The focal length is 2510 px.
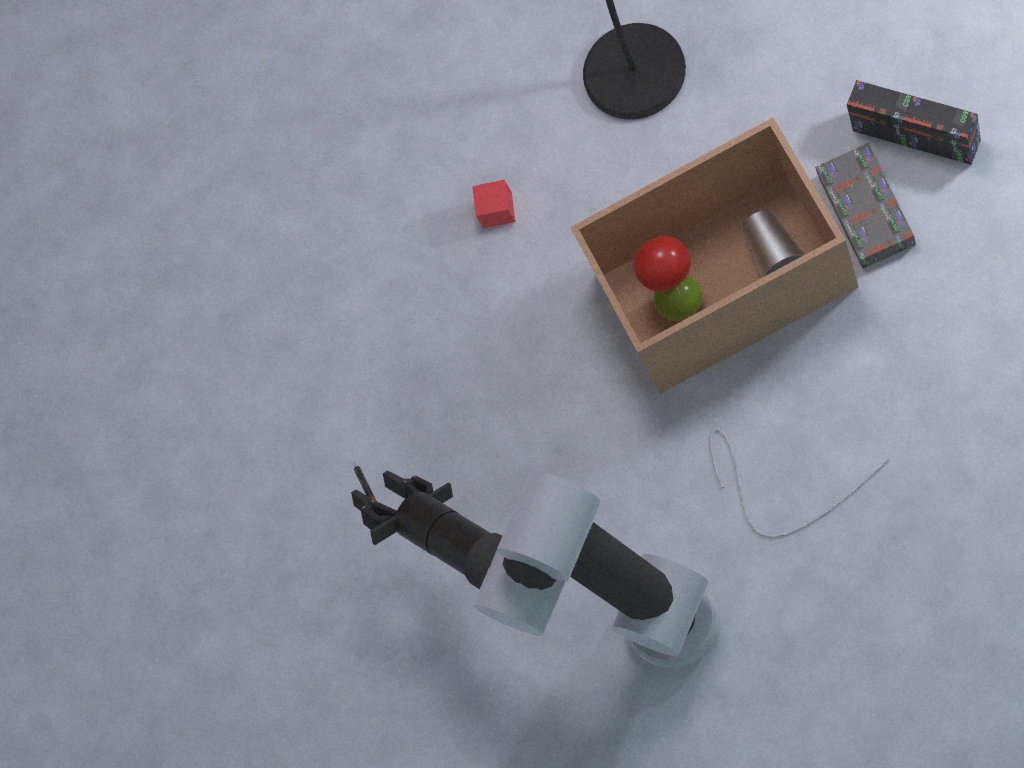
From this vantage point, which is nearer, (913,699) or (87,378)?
(913,699)

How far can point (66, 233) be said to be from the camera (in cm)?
364.5

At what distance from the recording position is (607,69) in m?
3.513

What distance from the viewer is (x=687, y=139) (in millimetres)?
3471

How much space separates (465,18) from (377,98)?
0.171 m

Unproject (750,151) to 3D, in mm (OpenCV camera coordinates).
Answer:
(313, -306, 3303)

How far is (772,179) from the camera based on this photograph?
340.7 centimetres

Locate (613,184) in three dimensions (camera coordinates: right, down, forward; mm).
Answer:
(140, -276, 3474)

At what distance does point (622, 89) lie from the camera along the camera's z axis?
3498mm

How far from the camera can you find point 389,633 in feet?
10.957

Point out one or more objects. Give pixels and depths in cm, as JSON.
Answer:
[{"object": "cup", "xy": [769, 242], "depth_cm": 332.6}]

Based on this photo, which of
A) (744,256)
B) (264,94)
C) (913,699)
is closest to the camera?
(913,699)

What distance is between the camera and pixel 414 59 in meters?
3.608

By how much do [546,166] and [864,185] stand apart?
45.0 centimetres

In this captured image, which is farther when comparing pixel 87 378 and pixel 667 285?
pixel 87 378

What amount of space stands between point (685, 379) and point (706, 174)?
0.904 feet

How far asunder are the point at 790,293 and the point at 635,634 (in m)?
0.494

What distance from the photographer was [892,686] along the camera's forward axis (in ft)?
10.391
